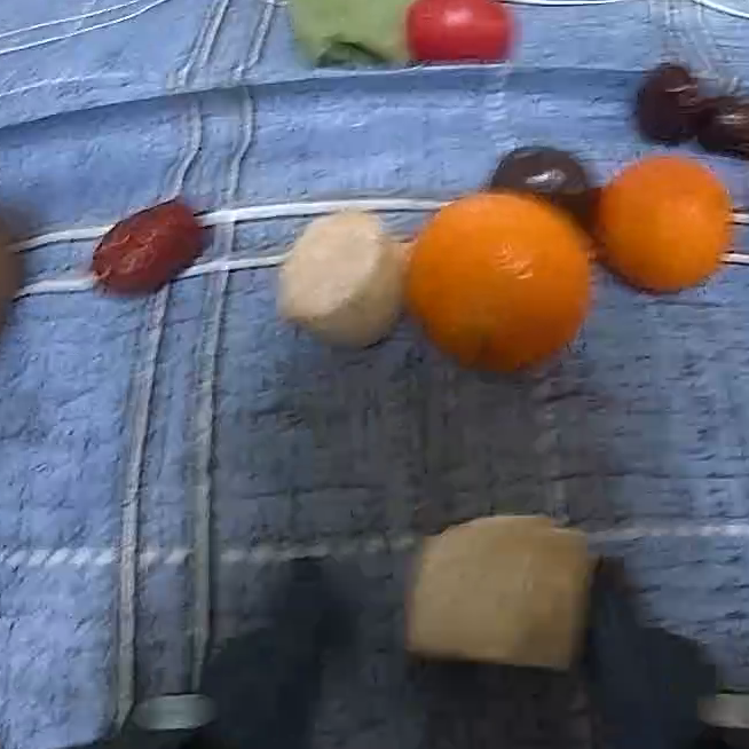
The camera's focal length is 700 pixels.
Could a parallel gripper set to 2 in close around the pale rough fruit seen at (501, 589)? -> Yes
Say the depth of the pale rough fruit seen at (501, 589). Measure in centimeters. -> 10.4 cm
